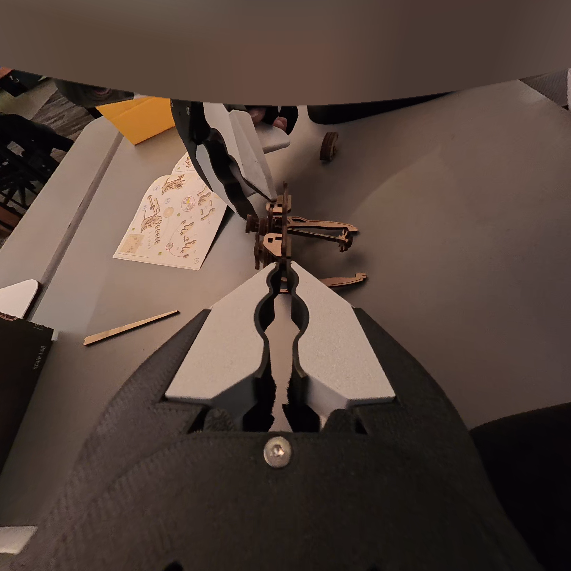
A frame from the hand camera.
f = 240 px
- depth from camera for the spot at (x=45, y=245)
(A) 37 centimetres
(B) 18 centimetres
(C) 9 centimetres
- (A)
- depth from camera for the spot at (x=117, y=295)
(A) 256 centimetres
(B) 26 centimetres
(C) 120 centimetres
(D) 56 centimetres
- (B)
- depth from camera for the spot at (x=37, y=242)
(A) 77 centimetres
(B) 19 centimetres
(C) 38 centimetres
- (C)
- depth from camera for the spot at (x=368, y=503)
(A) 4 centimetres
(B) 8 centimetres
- (A)
